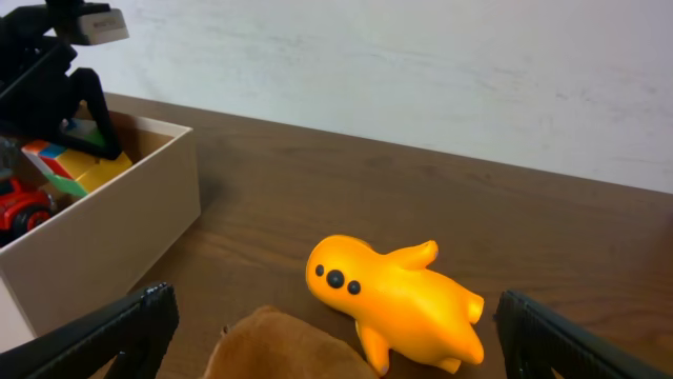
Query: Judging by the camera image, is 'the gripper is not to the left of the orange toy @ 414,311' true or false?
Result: false
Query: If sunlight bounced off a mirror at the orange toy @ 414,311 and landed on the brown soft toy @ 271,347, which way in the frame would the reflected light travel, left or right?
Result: left
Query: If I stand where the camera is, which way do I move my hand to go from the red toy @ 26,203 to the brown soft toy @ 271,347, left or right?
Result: right
